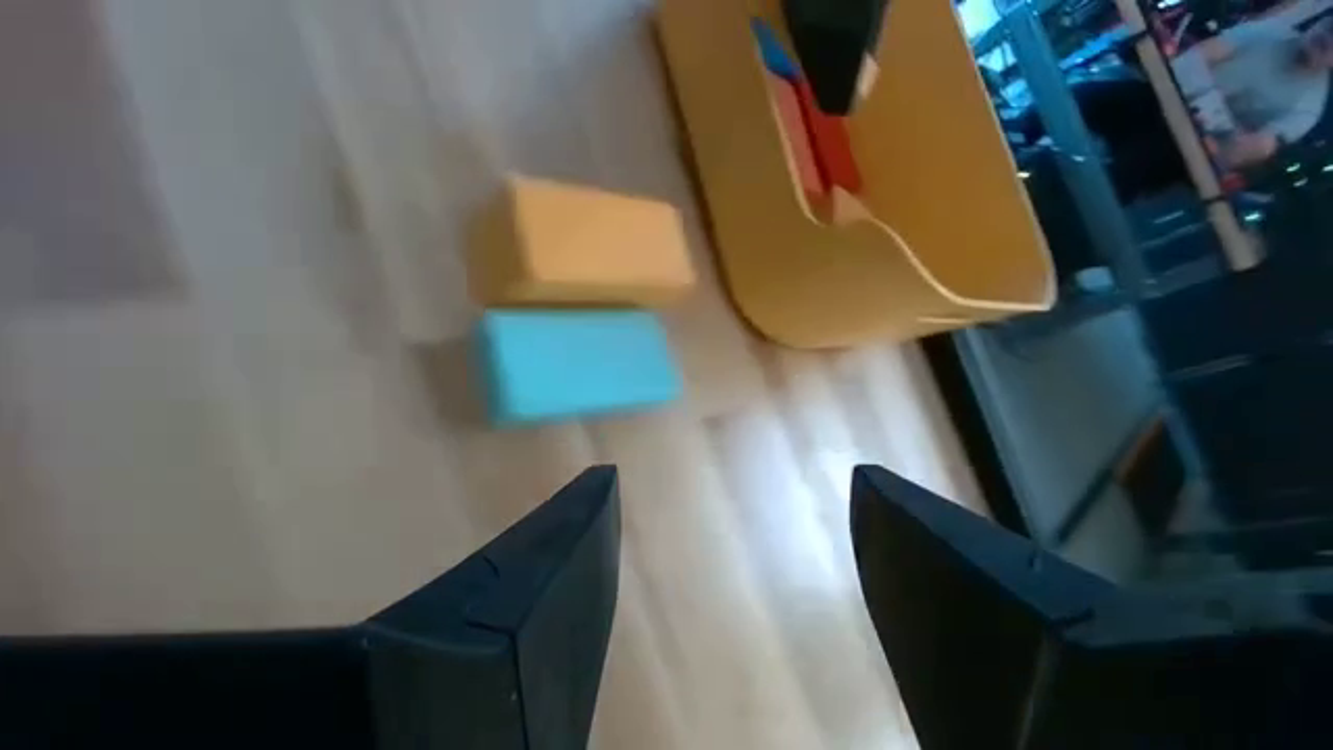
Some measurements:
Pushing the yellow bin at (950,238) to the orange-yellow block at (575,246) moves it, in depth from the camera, closer
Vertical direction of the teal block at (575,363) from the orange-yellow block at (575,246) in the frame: down
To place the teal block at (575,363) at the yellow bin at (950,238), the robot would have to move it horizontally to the right in the image.
